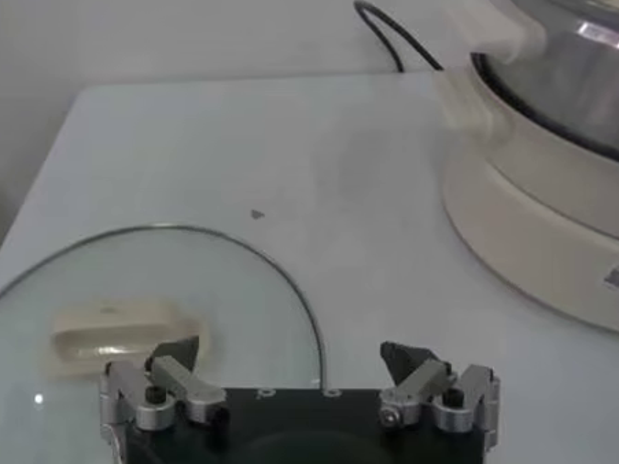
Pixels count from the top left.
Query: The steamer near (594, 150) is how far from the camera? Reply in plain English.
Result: Approximately 295 mm.
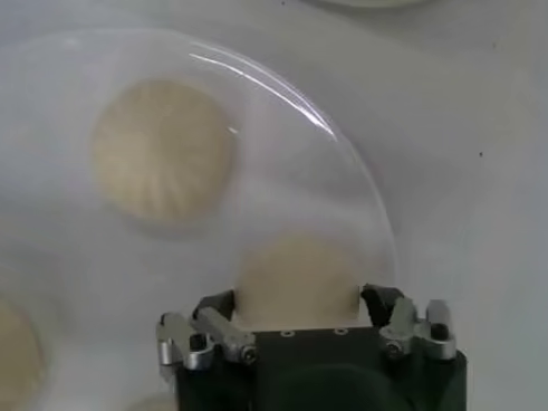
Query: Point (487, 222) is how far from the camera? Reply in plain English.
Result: Approximately 282 mm.
